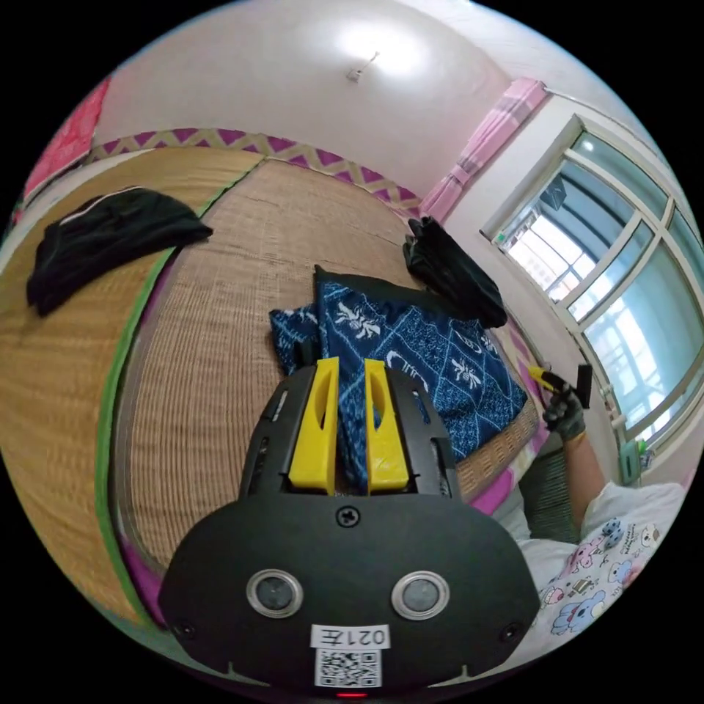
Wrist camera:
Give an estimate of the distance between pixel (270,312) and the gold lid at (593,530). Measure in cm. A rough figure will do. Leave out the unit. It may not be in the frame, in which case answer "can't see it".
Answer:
can't see it
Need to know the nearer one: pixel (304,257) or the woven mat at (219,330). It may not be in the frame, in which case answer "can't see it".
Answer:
woven mat at (219,330)
